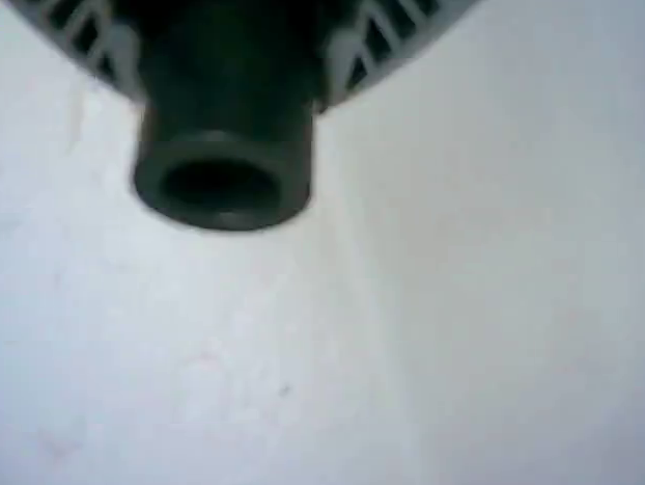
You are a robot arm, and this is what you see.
The distance between the lens and the point at (225, 461) is 10.1 inches.
From where the picture was taken, the point at (195, 466) is about 10.2 inches away.
The point at (269, 469) appears at a camera distance of 9.9 inches.
Seen from the camera, the point at (299, 474) lies at a depth of 9.7 inches.
